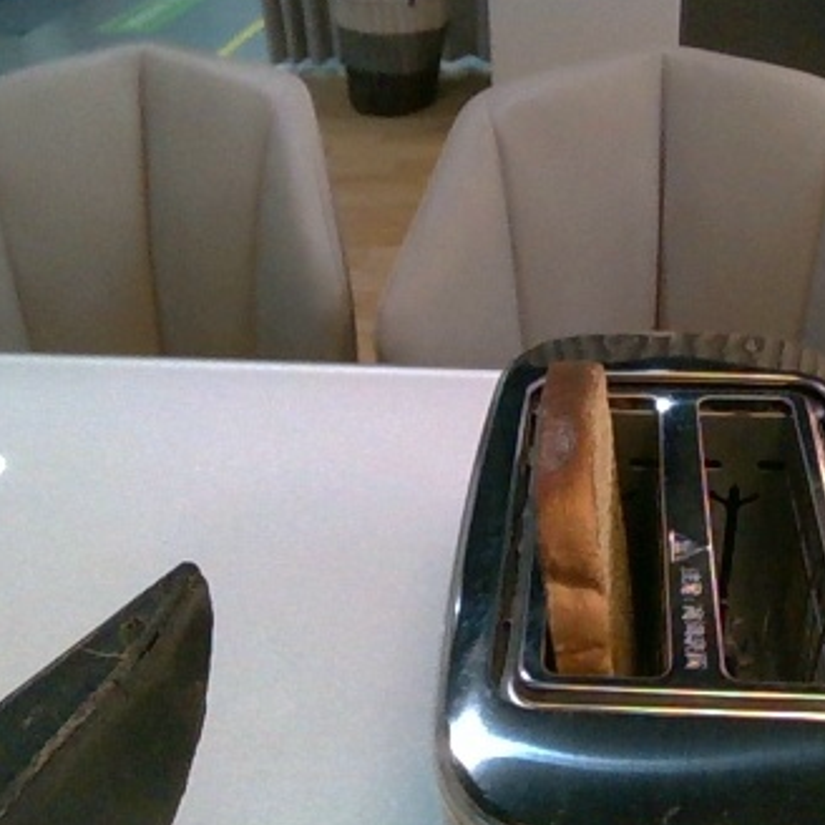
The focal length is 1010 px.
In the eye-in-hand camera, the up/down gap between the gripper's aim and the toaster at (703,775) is 6 inches down.
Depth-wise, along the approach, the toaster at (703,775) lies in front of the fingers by 4 inches.
